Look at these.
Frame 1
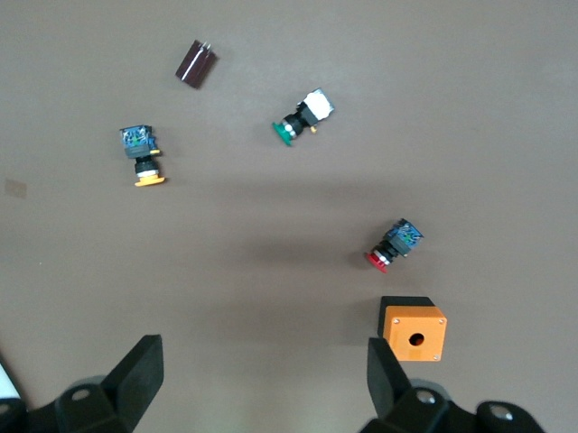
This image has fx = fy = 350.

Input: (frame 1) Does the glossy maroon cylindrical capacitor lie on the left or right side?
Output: left
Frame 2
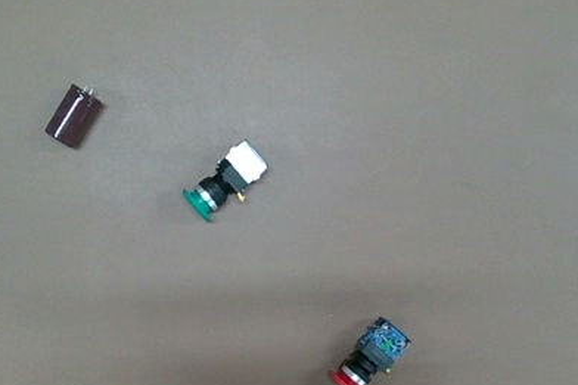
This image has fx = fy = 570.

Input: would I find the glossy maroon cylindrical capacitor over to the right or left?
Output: left
